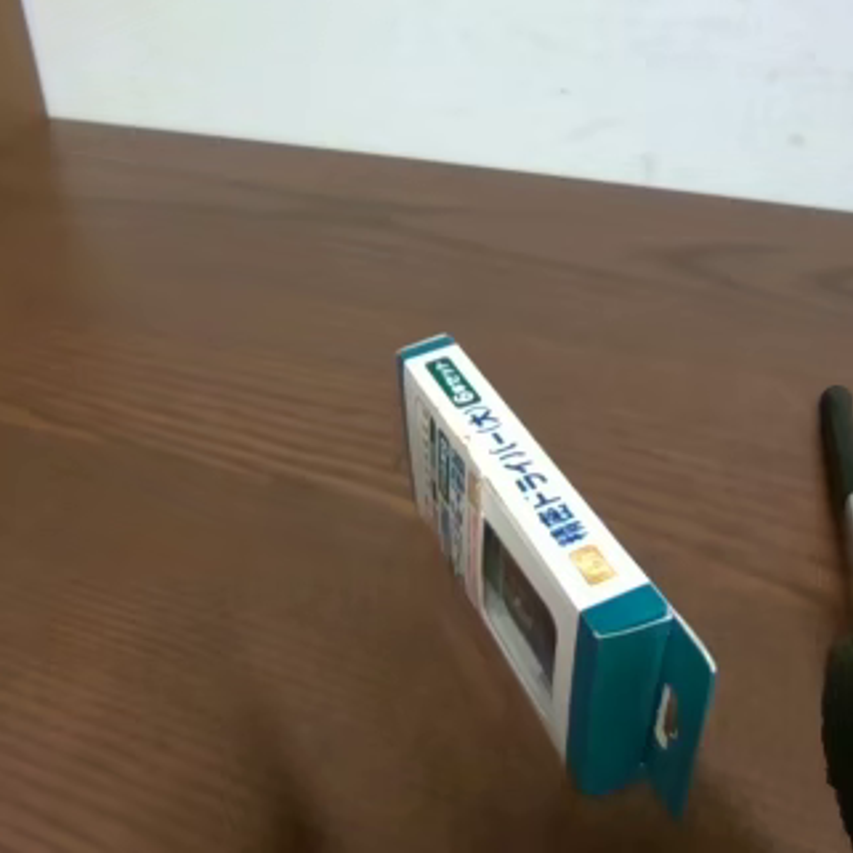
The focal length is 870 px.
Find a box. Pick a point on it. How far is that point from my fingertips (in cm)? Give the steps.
Where the fingertips would meet: at (387, 681), depth ≈ 9.5 cm
Box: at (607, 655), depth ≈ 20.7 cm
Forward = object depth - fingertip depth = 20.7 - 9.5 = 11.2 cm
Right of the fingertips ≈ 5.2 cm
Down from the fingertips ≈ 3.3 cm
Distance = √(forward² + right² + down²) = √(11.2² + 5.2² + 3.3²) = 12.8 cm
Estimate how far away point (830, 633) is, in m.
0.295
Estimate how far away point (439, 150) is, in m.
0.634
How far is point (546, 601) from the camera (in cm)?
22.8
